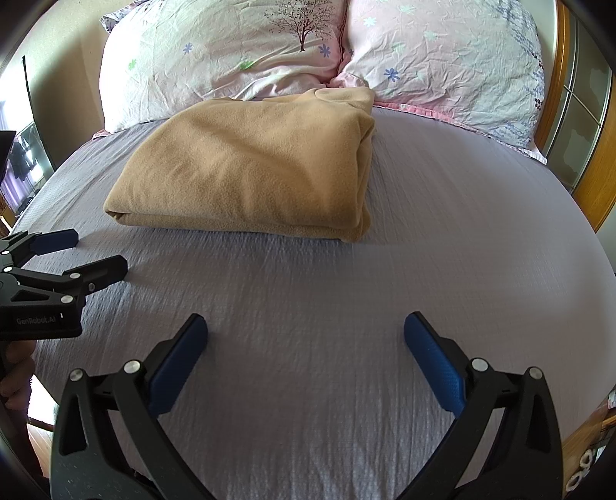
sensor-to-spot at (x=412, y=135) distance	26.7 cm
the spot at (x=417, y=381) or the bedspread at (x=462, y=231) in front	the spot at (x=417, y=381)
the spot at (x=352, y=250) depth (from camera)	14.7 cm
camera range to the spot at (x=106, y=299)	12.1 cm
nearest to cam (the spot at (x=431, y=191)|the spot at (x=141, y=218))	the spot at (x=141, y=218)
the spot at (x=244, y=310) distance to camera	12.2 cm
